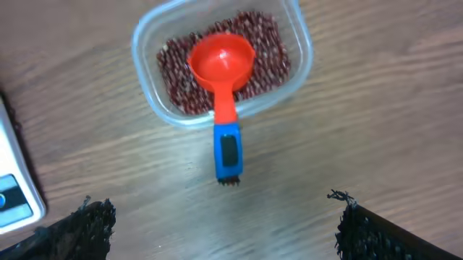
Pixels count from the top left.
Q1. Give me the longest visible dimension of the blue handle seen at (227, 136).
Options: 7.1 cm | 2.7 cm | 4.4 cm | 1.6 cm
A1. 4.4 cm

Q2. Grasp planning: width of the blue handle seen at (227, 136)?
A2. 2.3 cm.

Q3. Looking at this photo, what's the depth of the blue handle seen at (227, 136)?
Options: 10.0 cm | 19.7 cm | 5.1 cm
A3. 19.7 cm

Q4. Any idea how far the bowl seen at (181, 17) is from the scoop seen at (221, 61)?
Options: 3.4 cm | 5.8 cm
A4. 5.8 cm

